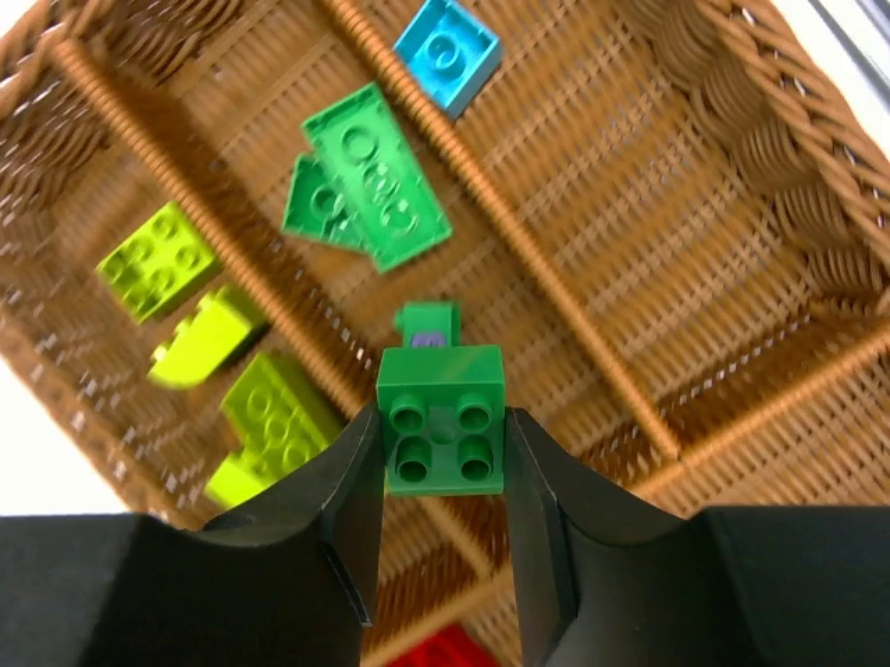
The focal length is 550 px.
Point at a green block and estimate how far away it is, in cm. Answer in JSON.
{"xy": [440, 395], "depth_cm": 13.2}
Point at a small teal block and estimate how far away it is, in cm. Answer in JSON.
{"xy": [447, 47], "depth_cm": 21.2}
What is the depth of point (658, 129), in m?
0.225
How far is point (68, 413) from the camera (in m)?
0.219
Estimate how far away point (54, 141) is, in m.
0.234
